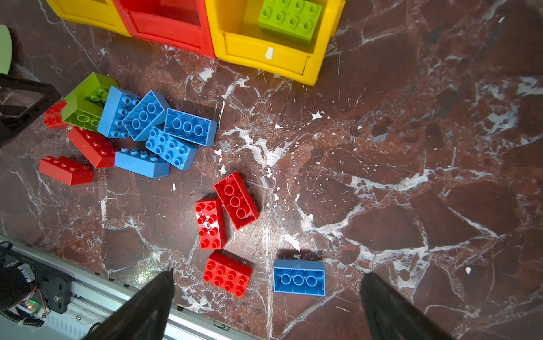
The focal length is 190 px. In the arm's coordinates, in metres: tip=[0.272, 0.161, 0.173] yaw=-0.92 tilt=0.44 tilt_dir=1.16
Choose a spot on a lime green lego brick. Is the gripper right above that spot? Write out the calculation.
Lime green lego brick: pixel (82, 114)
Where the gripper would land: (290, 200)
Gap right in the image: about -0.280 m
Gap up in the image: about 0.110 m
Image right, in the arm's axes = (cos(yaw), sin(yaw)) = (cos(-0.92), sin(-0.92)) = (0.606, -0.796)
Image up, in the arm's axes = (-sin(yaw), cos(yaw)) = (0.796, 0.606)
Move = gap right * image right + gap up * image up = -0.280 * (0.606, -0.796) + 0.110 * (0.796, 0.606) = (-0.082, 0.290) m
New position = tip + move = (0.272, 0.161) + (-0.082, 0.290) = (0.190, 0.451) m
Distance to move = sqrt((-0.082)^2 + 0.290^2) = 0.301 m
Lined up (within 0.02 m)? 0.301 >= 0.02, so no
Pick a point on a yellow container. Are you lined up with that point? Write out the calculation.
Yellow container: pixel (244, 45)
Where the gripper would land: (290, 200)
Gap right in the image: about -0.047 m
Gap up in the image: about 0.165 m
Image right, in the arm's axes = (cos(yaw), sin(yaw)) = (cos(-0.92), sin(-0.92)) = (0.606, -0.796)
Image up, in the arm's axes = (-sin(yaw), cos(yaw)) = (0.796, 0.606)
Move = gap right * image right + gap up * image up = -0.047 * (0.606, -0.796) + 0.165 * (0.796, 0.606) = (0.103, 0.137) m
New position = tip + move = (0.272, 0.161) + (0.103, 0.137) = (0.375, 0.298) m
Distance to move = sqrt(0.103^2 + 0.137^2) = 0.171 m
Lined up (within 0.02 m)? 0.171 >= 0.02, so no
